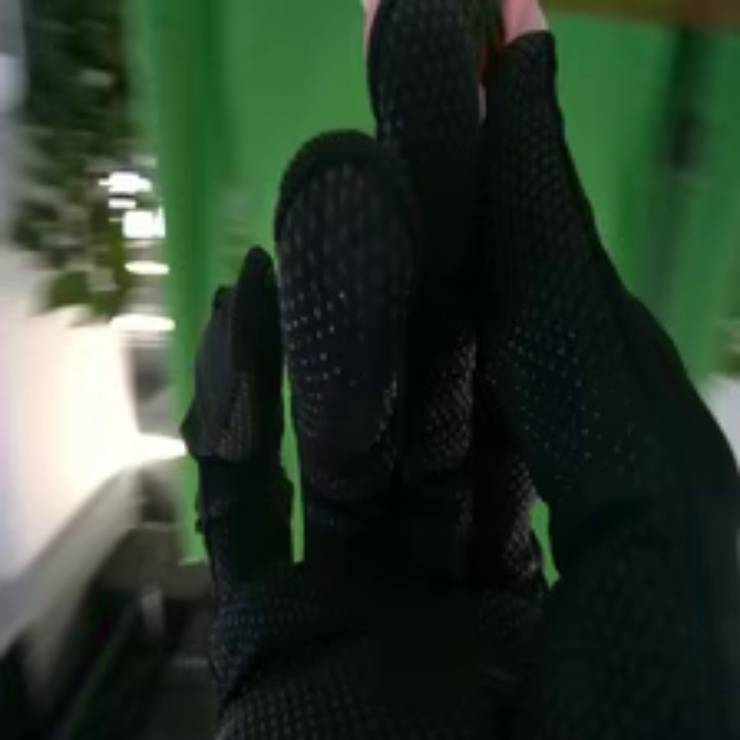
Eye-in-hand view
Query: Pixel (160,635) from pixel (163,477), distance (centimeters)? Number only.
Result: 84.4
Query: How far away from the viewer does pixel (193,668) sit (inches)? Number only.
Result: 95.1
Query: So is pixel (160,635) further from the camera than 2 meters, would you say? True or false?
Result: True.
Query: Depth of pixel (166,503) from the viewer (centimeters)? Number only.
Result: 319.6
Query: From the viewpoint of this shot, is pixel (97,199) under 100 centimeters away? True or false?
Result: False.
